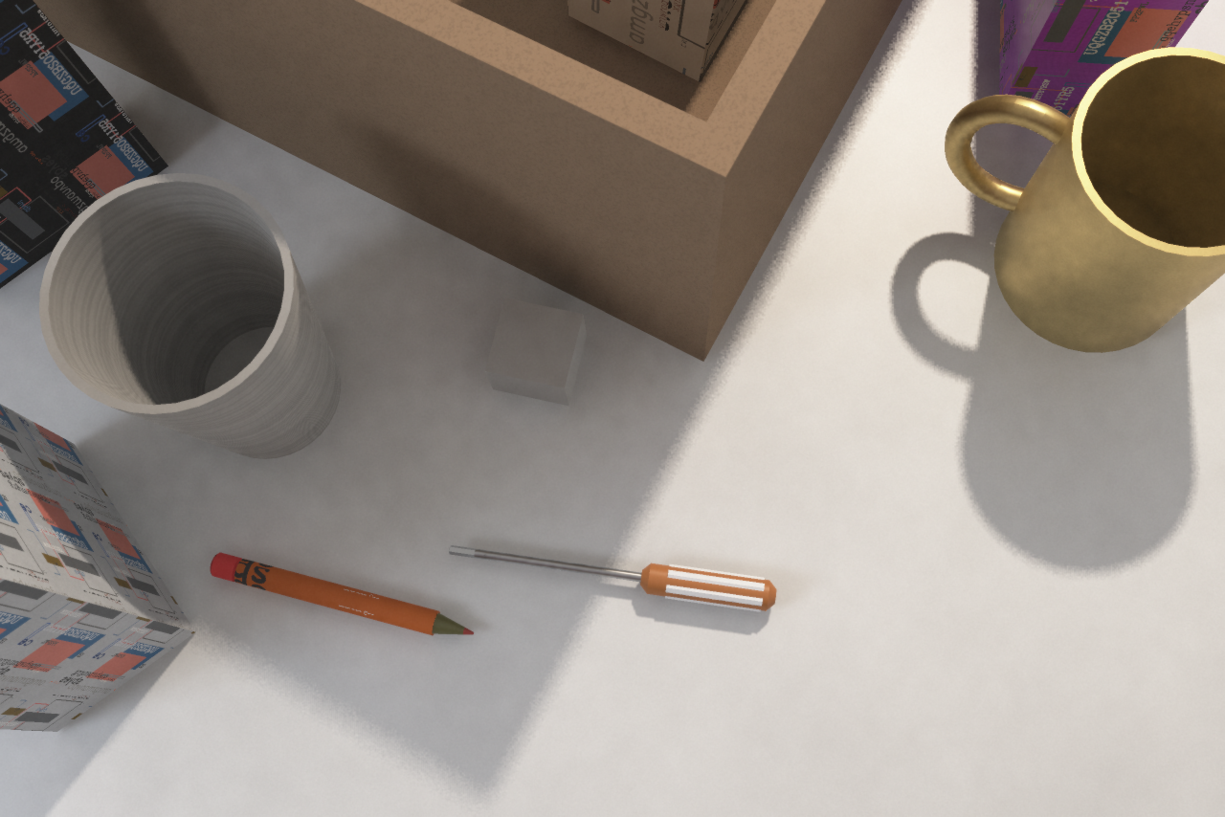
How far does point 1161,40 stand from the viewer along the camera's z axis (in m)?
0.480

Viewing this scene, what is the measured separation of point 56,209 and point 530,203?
0.686ft

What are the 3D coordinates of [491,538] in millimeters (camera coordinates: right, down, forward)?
(-48, 51, 500)

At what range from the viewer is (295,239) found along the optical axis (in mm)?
536

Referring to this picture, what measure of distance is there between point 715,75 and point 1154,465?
24.1 centimetres

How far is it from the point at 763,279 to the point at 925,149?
0.299ft

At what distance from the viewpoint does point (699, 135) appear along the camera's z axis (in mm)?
356

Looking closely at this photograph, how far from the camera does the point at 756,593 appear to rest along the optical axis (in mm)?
478

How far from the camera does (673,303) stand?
1.544 ft

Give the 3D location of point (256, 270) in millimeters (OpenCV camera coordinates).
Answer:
(-132, -51, 473)

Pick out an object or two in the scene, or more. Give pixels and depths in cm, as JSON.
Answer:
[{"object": "screwdriver", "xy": [660, 580], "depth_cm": 48.1}, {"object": "mug", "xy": [1136, 173], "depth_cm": 51.2}]

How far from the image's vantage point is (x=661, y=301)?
475 millimetres

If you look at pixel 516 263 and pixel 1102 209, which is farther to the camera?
pixel 516 263

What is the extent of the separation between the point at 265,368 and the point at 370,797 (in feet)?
0.569

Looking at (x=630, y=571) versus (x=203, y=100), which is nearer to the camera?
(x=630, y=571)

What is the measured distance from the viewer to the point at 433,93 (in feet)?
1.328

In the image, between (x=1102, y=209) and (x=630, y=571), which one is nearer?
(x=1102, y=209)

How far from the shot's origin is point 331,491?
0.507 metres
